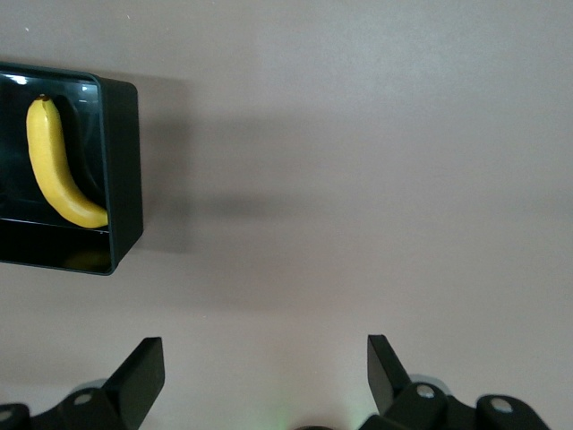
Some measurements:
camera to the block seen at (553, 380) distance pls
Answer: No block visible
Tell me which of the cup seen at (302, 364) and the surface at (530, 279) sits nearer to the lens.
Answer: Not in view
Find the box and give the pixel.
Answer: (121, 171)
